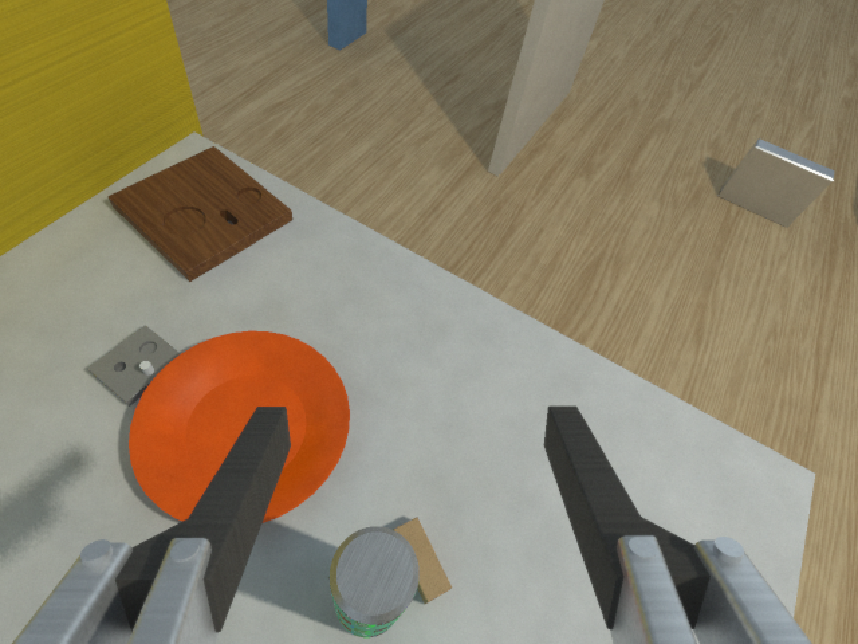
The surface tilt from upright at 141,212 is 90 deg.
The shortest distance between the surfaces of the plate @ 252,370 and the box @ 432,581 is 7 centimetres.
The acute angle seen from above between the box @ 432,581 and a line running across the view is 62 deg.
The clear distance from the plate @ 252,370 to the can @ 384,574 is 6 centimetres.
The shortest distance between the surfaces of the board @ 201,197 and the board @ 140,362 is 7 centimetres.
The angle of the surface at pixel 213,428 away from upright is 90 deg.
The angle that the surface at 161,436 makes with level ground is 27 deg.
